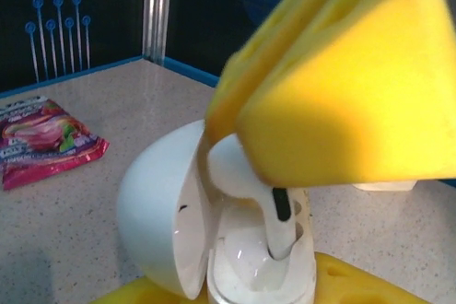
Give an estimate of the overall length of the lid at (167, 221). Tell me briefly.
around 0.028 metres
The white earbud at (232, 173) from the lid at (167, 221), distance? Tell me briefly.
Roughly 0.016 metres in a straight line.
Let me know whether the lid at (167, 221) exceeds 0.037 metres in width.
No
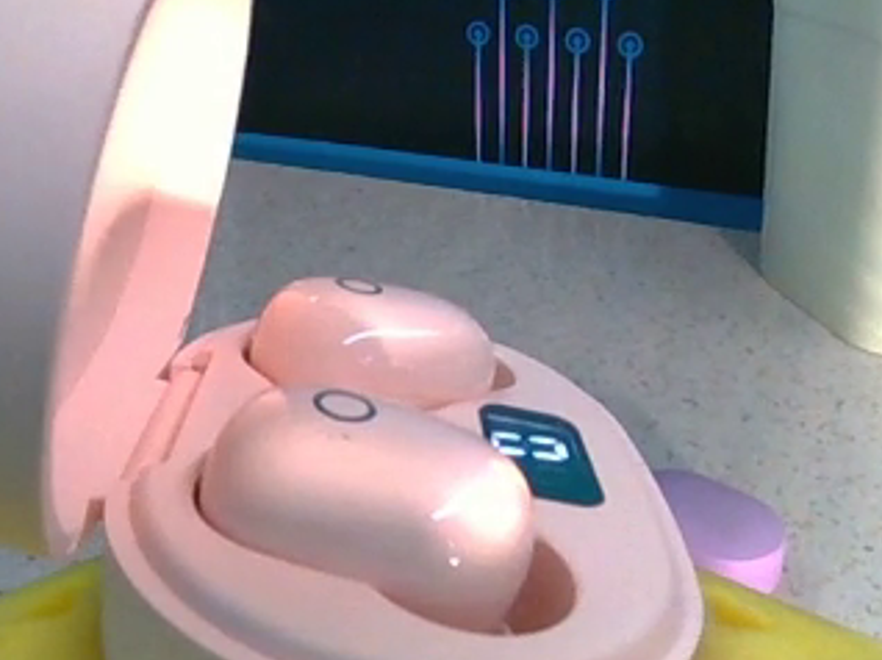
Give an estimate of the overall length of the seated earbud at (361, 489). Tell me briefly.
around 0.021 metres
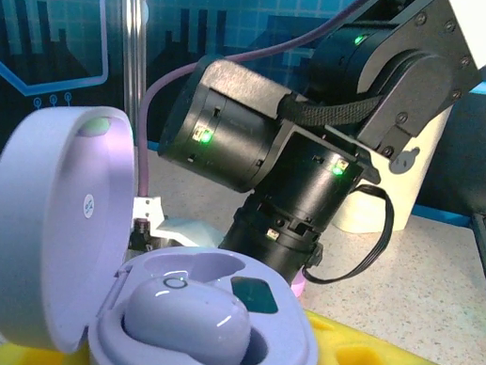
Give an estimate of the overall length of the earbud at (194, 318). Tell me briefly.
around 0.020 metres
